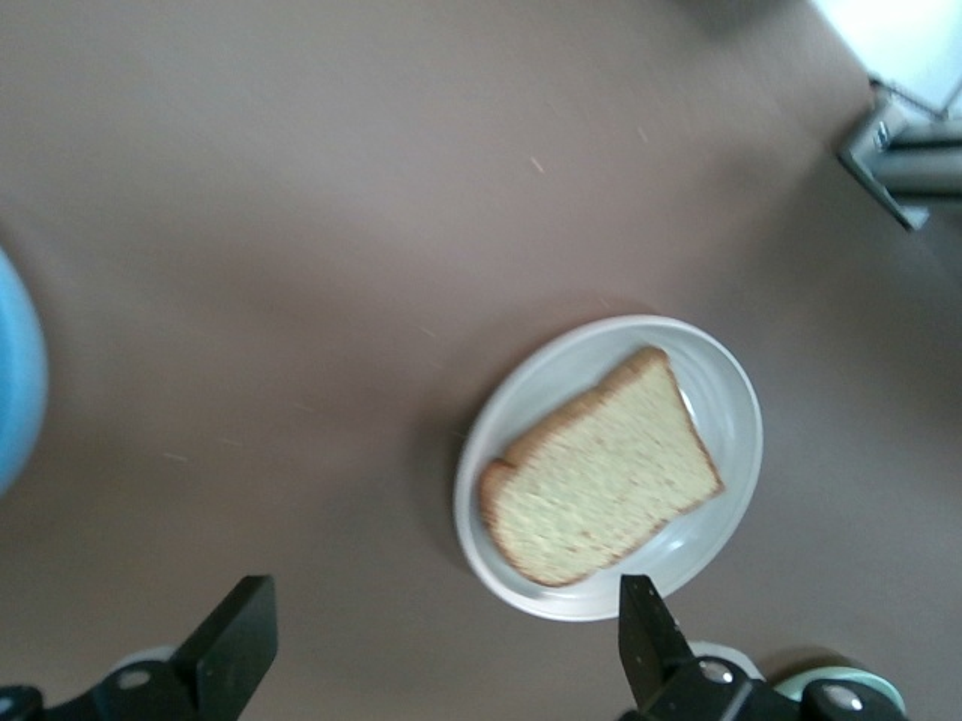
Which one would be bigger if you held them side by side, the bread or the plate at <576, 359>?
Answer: The plate.
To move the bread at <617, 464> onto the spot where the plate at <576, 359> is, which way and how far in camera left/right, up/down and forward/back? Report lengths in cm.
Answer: Left: 3.0 centimetres; up: 6.6 centimetres; back: 2.8 centimetres.
